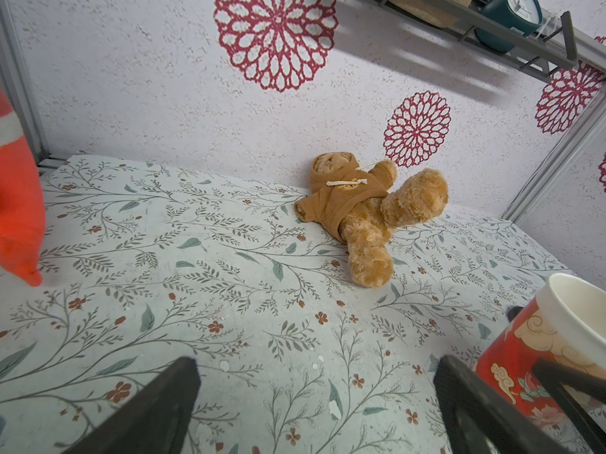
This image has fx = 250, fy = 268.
In this wrist-cam shot, is the brown plush toy near (352,205) on the left or the right side of the fingers? right
For alignment with the cup near (576,328), is a rightward move of the end effector required? True or false? true
Would the hand remain short of the brown plush toy near (352,205) following a 5.6 inches forward move along its axis? True or false? true
What forward advance puts the fingertips level with the cup near (576,328)? No need to be exact. 3 inches
